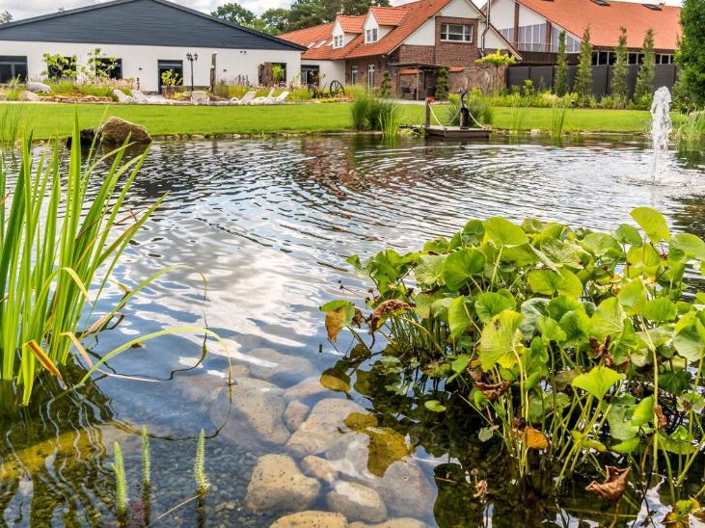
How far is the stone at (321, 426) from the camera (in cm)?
259.0
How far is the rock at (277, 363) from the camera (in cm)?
312.7
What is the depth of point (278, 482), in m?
2.201
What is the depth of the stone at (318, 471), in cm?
232.6
